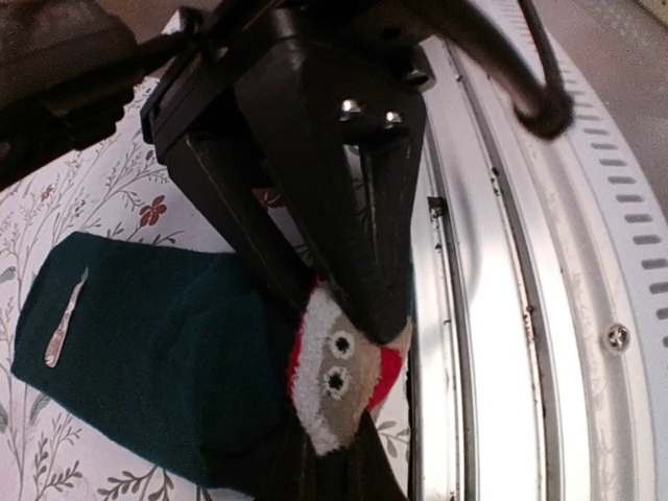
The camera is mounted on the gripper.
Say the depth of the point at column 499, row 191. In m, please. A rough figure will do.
0.14m

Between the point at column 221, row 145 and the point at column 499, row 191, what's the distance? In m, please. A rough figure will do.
0.11m

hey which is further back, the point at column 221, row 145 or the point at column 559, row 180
the point at column 559, row 180

